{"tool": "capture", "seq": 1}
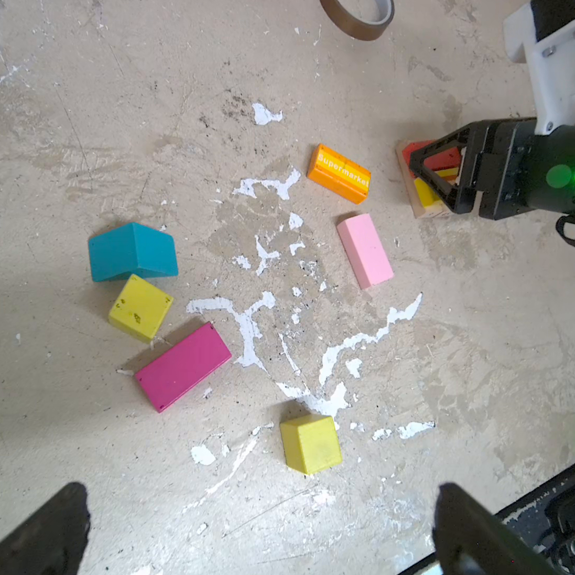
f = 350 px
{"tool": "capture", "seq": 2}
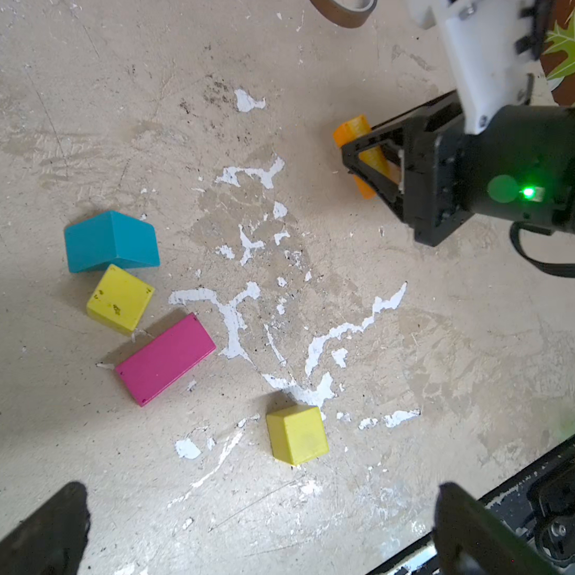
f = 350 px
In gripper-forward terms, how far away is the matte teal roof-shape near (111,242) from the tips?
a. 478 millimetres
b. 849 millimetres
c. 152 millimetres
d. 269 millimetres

c

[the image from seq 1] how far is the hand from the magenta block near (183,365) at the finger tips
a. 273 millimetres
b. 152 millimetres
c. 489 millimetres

b

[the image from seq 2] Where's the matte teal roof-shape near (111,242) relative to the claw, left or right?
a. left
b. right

a

